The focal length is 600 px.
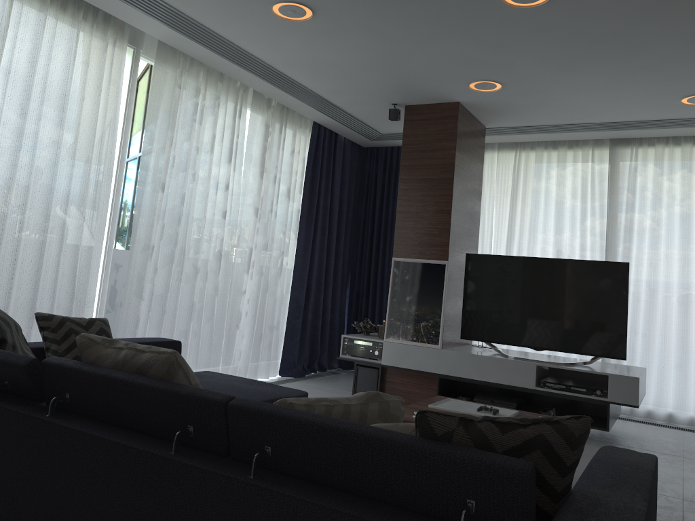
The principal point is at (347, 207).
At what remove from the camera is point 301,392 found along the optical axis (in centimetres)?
354

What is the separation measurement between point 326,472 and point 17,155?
287 centimetres

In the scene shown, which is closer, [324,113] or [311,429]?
[311,429]

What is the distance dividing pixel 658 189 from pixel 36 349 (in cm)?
515

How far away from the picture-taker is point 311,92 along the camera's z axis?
515 centimetres

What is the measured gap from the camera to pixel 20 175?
3.55 metres

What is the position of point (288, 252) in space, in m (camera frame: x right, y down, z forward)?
(-0.58, 0.44, 5.82)

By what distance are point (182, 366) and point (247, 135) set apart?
359cm

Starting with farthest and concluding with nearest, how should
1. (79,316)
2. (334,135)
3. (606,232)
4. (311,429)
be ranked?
(334,135), (606,232), (79,316), (311,429)

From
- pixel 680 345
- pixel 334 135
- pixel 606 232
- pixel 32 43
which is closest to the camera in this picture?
pixel 32 43

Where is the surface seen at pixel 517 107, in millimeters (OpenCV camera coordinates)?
(1437, -841, 5065)

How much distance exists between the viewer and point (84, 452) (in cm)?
178

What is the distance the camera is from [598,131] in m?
5.55

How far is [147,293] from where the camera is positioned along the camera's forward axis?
433cm

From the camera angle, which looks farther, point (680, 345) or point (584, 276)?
point (680, 345)

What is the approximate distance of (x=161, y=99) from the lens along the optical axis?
4.41 meters

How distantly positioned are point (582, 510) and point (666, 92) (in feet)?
12.8

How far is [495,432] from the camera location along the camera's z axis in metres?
1.39

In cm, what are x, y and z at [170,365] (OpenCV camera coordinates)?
(-54, 49, 185)

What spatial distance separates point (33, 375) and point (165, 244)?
248 cm

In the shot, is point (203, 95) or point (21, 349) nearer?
point (21, 349)

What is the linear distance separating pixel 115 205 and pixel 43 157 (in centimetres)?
65

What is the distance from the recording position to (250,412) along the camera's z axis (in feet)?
5.24
